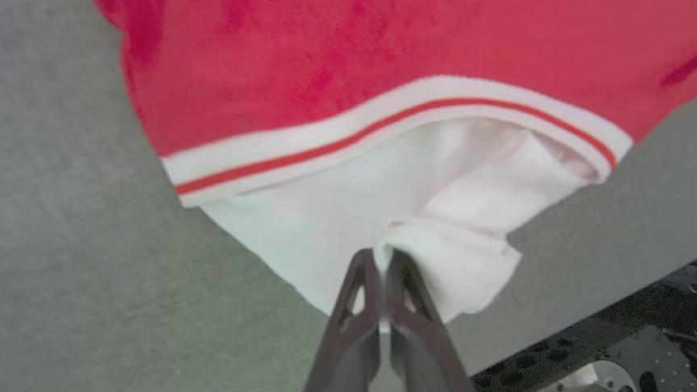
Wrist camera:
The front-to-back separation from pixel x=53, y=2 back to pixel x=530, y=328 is 3.9 cm.
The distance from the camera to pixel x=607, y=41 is 16.1 cm.
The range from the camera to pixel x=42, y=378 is 14.2 cm.
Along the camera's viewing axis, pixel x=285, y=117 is 14.5 cm out.
